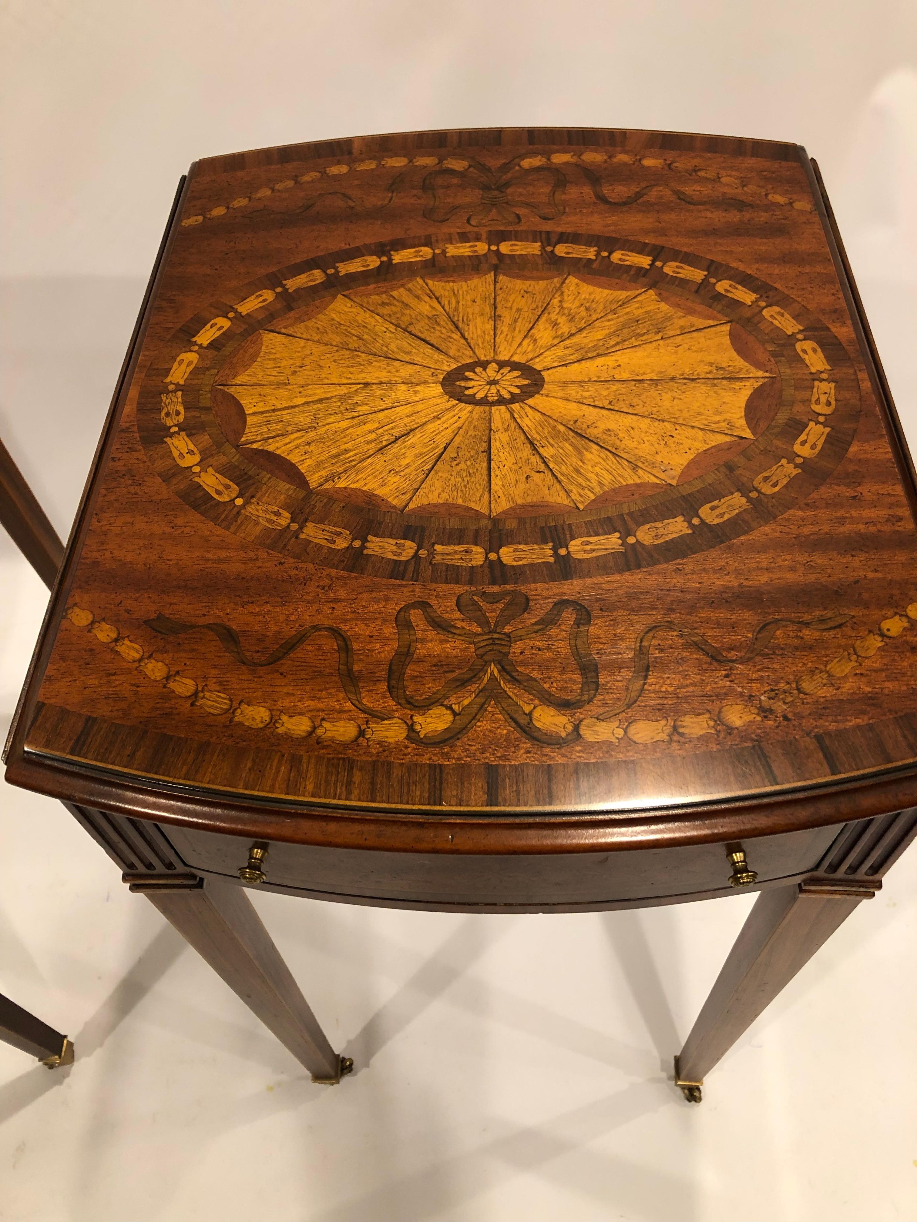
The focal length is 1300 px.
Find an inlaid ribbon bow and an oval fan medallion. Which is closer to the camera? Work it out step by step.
Inlaid ribbon bow: pixel (494, 193), depth ≈ 106.5 cm
Oval fan medallion: pixel (500, 407), depth ≈ 90.6 cm
Compare the depths: 90.6 < 106.5
Closer: oval fan medallion
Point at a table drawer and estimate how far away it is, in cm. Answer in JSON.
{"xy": [504, 870], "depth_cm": 77.1}
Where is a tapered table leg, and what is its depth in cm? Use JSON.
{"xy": [247, 964], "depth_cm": 93.4}
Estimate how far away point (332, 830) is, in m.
0.72
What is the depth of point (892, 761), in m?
0.72
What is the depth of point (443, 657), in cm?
76.9
